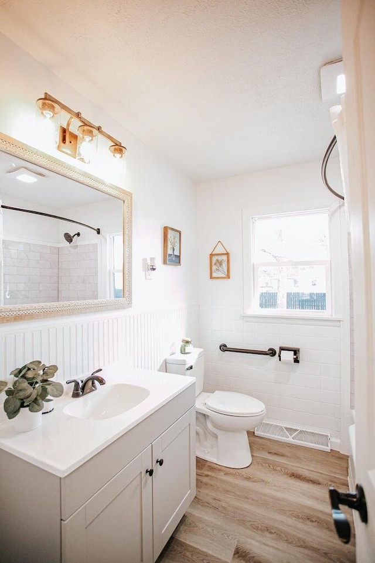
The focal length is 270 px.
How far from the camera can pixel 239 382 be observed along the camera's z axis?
2672 mm

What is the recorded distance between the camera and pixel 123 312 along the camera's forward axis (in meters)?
1.81

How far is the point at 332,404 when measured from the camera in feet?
7.60

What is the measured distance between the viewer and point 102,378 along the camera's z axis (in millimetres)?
1491

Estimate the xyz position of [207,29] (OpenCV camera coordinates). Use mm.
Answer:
(87, -1080, 1157)

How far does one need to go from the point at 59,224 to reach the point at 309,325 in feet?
7.02

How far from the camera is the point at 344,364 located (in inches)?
88.8

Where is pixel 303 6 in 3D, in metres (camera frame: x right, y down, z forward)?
(0.46, -1.09, 1.07)

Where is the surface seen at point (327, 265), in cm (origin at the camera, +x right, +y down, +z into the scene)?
(125, -14, 242)

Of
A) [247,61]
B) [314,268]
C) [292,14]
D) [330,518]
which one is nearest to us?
[292,14]

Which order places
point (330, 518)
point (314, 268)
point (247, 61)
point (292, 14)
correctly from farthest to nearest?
point (314, 268) > point (330, 518) > point (247, 61) > point (292, 14)

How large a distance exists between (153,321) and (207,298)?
91 centimetres

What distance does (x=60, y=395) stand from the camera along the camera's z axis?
1.00m

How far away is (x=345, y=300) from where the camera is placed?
2271mm

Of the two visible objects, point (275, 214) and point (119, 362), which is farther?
point (275, 214)

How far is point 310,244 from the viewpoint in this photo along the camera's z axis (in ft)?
8.21

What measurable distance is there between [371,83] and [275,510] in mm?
2080

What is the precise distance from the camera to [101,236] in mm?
1612

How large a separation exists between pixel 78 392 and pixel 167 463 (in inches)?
21.9

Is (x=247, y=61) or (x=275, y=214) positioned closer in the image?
(x=247, y=61)

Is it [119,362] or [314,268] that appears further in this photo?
[314,268]

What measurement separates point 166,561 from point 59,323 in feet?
4.18

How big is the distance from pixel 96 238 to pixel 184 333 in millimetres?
1346
